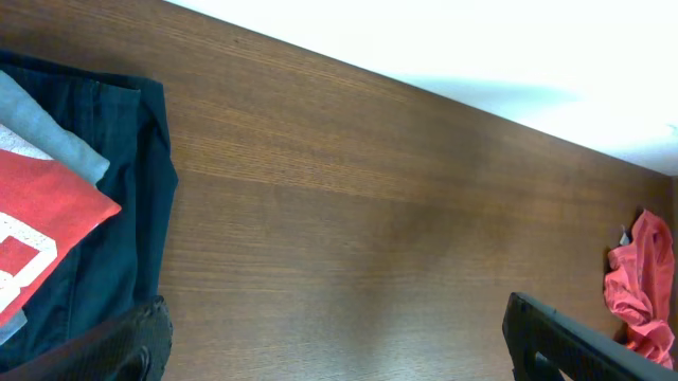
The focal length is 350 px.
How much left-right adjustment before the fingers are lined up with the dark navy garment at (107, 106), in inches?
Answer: Should be 6 inches left.
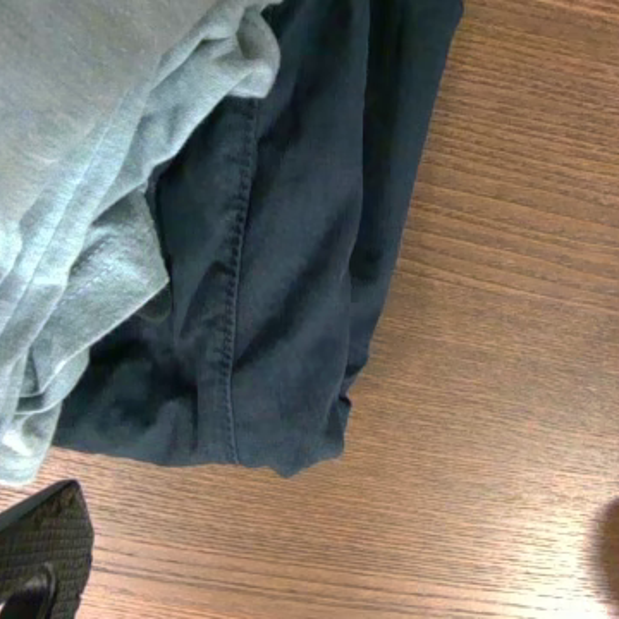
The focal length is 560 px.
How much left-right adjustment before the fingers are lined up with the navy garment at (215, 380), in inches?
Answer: Should be 2 inches left.
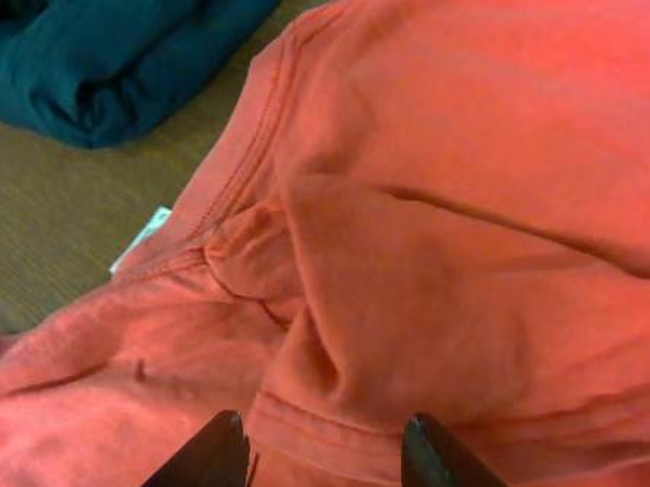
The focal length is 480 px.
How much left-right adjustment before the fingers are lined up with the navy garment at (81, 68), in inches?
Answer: Should be 4 inches left.
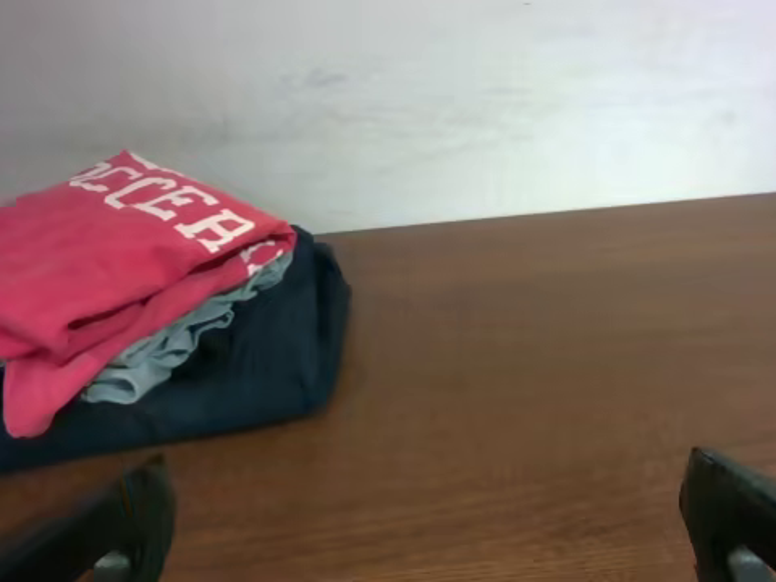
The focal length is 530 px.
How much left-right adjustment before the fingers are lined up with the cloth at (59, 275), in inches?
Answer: Should be 8 inches left.
